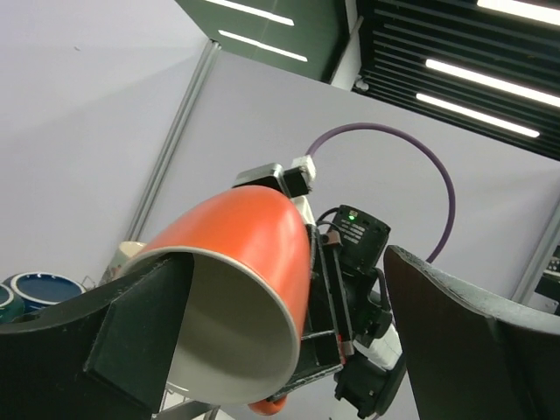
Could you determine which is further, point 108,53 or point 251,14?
point 251,14

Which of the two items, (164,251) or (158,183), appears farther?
(158,183)

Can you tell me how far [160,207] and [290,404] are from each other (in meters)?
0.688

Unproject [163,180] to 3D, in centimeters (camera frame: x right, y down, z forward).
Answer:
(-38.1, -9.4, 107.1)

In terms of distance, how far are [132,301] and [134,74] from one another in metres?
0.900

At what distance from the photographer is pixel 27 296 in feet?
1.059

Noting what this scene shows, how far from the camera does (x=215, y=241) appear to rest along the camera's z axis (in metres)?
0.129

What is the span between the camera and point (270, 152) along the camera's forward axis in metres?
0.972

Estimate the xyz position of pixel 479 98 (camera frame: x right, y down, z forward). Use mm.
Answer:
(1794, -1034, 3121)

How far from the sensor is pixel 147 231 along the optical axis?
1077 millimetres

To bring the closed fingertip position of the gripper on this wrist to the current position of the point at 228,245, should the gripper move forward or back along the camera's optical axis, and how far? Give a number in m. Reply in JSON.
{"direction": "back", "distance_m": 0.020}

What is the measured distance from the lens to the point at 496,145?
822mm

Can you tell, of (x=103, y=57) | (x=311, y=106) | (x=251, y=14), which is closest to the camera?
(x=103, y=57)

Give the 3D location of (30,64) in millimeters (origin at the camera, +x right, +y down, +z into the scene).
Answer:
(-472, -271, 627)

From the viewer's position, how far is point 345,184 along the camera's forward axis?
2.997ft

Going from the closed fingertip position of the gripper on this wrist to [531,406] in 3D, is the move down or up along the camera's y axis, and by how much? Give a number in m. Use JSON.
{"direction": "down", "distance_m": 0.017}

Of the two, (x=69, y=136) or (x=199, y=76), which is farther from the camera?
(x=199, y=76)

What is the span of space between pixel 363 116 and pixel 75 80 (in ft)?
2.229

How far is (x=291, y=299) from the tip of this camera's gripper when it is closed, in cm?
2.3

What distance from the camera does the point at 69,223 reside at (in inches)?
33.79

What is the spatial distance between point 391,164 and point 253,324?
2.595ft

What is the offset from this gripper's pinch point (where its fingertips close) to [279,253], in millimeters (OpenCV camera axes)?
(-3, -1, -4)

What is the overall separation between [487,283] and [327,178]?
0.467 m

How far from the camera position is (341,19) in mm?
2503

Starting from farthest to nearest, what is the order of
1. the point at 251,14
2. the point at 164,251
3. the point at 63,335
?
1. the point at 251,14
2. the point at 164,251
3. the point at 63,335

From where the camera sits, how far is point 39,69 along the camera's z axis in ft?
2.117
